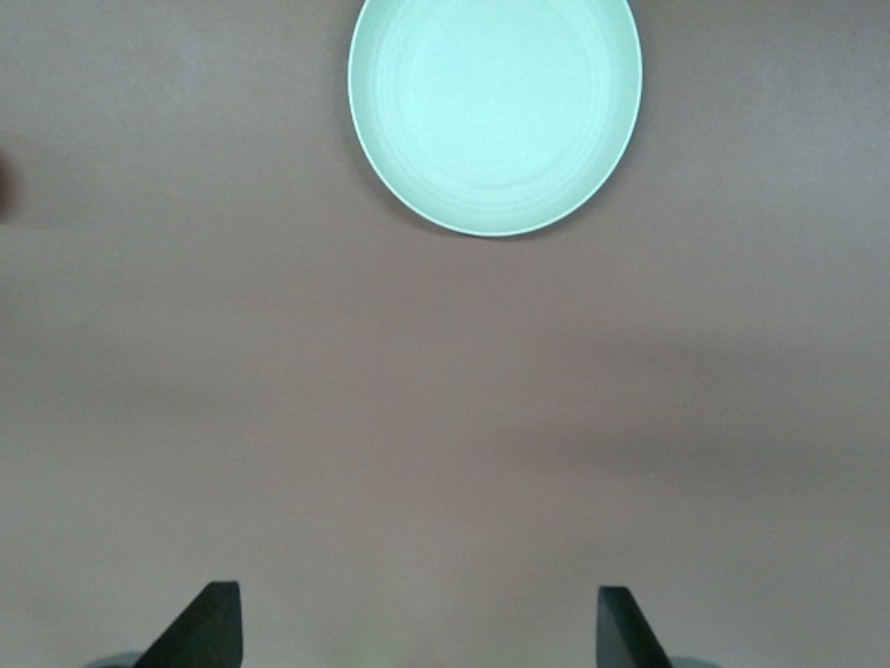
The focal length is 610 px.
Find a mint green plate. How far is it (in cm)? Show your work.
Location: (494, 105)
Edges: (354, 118), (635, 118)
Size in the image = 635 - 354 = 281 px
True size: about 22.1 cm
Distance from the camera = focal length * true size / size in the image = 610 * 22.1 / 281 = 48.0 cm
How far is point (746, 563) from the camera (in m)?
0.604
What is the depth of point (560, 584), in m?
0.615
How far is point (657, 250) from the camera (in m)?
0.520
